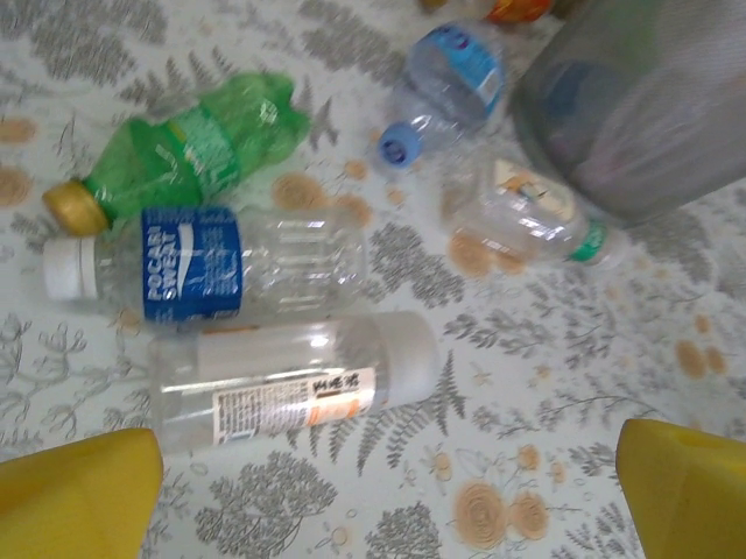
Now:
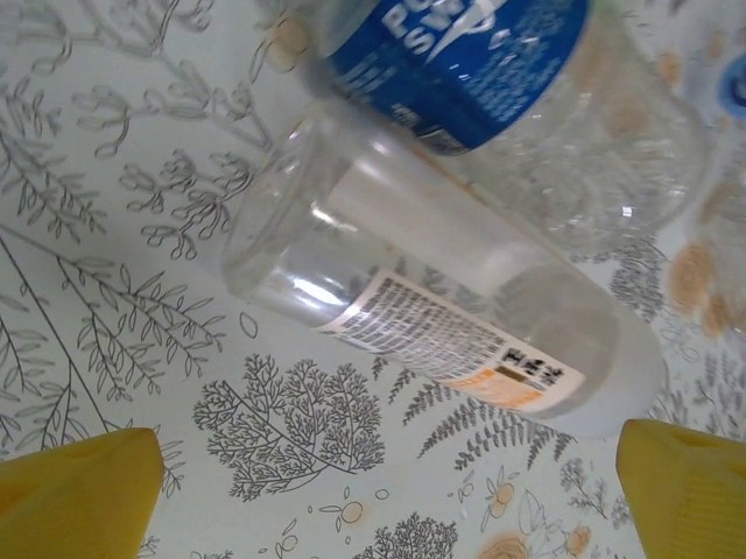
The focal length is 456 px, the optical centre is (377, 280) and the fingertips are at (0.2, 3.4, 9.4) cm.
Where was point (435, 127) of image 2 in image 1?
[213, 312]
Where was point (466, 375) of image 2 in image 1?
[307, 411]
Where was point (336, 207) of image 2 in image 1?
[176, 381]
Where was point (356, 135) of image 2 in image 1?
[168, 347]
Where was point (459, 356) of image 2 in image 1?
[292, 405]
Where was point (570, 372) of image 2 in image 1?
[362, 371]
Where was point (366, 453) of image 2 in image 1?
[322, 495]
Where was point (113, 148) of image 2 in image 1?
[73, 430]
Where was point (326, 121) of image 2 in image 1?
[153, 350]
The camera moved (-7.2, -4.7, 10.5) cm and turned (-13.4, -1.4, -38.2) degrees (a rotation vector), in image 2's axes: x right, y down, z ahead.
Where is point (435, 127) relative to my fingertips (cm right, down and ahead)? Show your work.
In image 1: (213, 312)
Lens distortion: small
Without the rotation = (213, 312) rotated by (13.4, 1.4, 38.2) degrees = (270, 104)
Disparity in x = 270 - 435 = -165 px
Pixels from centre = 270 - 377 = -107 px
Depth = (focal length * move right - pixels from centre * move ahead) / disparity = (456 * (-7.2) - (-107) * 10.5) / (-165) = (-3283.2 - (-1123.5)) / (-165) = -2159.7 / (-165) = 13.1 cm
Right of the camera = (x - centre x) * depth / focal length = (435 - 377) * 13.1 / 456 = 1.7 cm
Down from the camera = (y - centre y) * depth / focal length = (127 - 280) * 13.1 / 456 = -4.4 cm
From the fingertips = (right, down, depth) - fingertips = (1.7, -4.4, 13.1) - (0.2, 3.4, 9.4) = (1.5, -7.8, 3.7) cm
Would the fingertips close on that exact spot? no
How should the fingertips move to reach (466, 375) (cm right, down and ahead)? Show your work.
In image 1: (307, 411)
Lens distortion: small
Without the rotation = (307, 411) rotated by (13.4, 1.4, 38.2) degrees = (289, 243)
Disparity in x = 289 - 466 = -177 px
Pixels from centre = 289 - 377 = -88 px
Depth = (focal length * move right - pixels from centre * move ahead) / disparity = (456 * (-7.2) - (-88) * 10.5) / (-177) = (-3283.2 - (-924)) / (-177) = -2359.2 / (-177) = 13.3 cm
Right of the camera = (x - centre x) * depth / focal length = (466 - 377) * 13.3 / 456 = 2.6 cm
Down from the camera = (y - centre y) * depth / focal length = (375 - 280) * 13.3 / 456 = 2.8 cm
From the fingertips = (right, down, depth) - fingertips = (2.6, 2.8, 13.3) - (0.2, 3.4, 9.4) = (2.4, -0.6, 3.9) cm
Would the fingertips close on that exact spot? no
